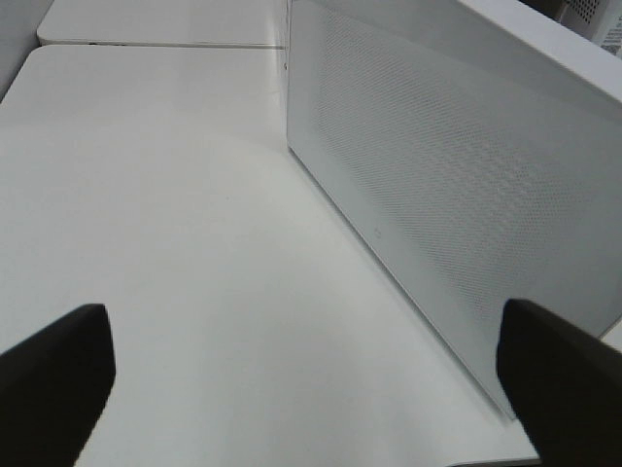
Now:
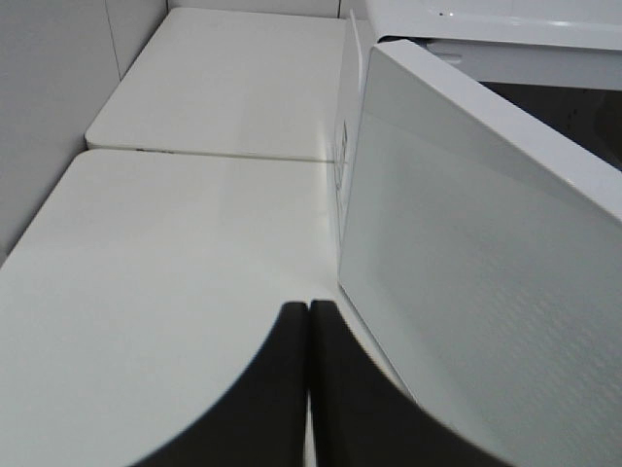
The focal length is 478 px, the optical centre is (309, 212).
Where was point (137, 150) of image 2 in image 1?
[90, 44]
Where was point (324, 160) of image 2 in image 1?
[273, 46]
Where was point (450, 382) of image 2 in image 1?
[375, 199]
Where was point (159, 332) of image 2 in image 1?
[130, 192]
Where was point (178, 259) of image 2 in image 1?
[140, 135]
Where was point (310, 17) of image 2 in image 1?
out of view
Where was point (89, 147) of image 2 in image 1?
[42, 43]
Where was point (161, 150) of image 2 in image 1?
[114, 43]
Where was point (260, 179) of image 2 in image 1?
[213, 65]
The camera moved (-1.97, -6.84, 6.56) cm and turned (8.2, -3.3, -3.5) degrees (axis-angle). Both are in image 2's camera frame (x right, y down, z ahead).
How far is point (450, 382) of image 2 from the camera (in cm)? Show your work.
Match in image 1: (375, 199)
Lens distortion: small
Corrected for the turn = (375, 199) rotated by (-8.2, 3.3, 3.5) degrees = (402, 273)
Disparity in y = 273 - 382 = -109 px
Pixels from centre = 273 - 212 = 61 px
Depth = (focal length * move down - pixels from centre * move ahead) / disparity = (478 * (-6.84) - 61 * 6.56) / (-109) = (-3269.52 - 400.16) / (-109) = -3669.68 / (-109) = 33.7 cm
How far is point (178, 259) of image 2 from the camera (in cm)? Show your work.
Match in image 1: (140, 135)
Lens distortion: small
Corrected for the turn = (140, 135) rotated by (-8.2, 3.3, 3.5) degrees = (175, 196)
Disparity in y = 196 - 259 = -63 px
Pixels from centre = 196 - 212 = -16 px
Depth = (focal length * move down - pixels from centre * move ahead) / disparity = (478 * (-6.84) - (-16) * 6.56) / (-63) = (-3269.52 - (-104.96)) / (-63) = -3164.56 / (-63) = 50.2 cm
